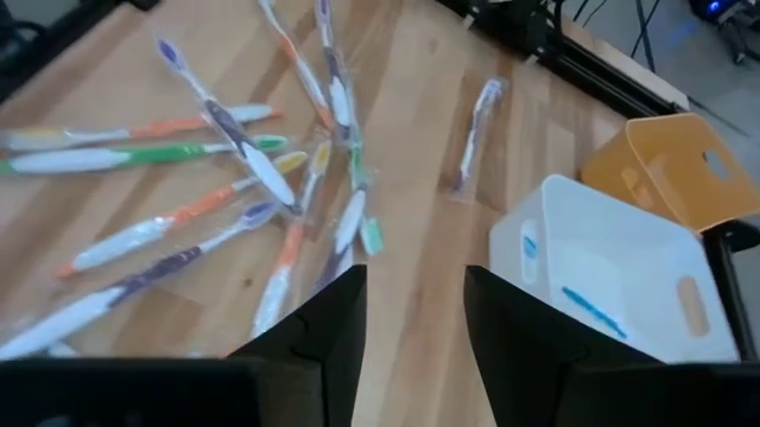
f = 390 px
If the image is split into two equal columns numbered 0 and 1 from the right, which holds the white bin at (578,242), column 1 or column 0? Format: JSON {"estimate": "column 0"}
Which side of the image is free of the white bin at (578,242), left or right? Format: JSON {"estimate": "left"}
